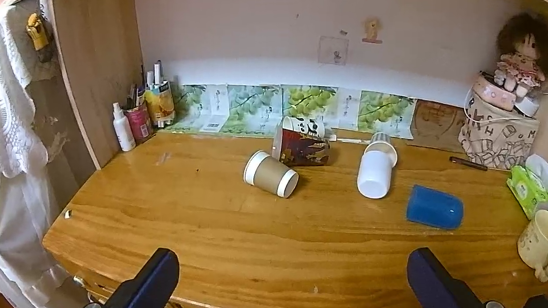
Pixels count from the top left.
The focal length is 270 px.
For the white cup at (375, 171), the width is 6.4 centimeters.
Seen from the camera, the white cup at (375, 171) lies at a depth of 50.1 centimeters.
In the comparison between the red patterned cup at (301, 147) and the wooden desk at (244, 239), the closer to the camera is the wooden desk.
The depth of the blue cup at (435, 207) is 42.4 centimeters.
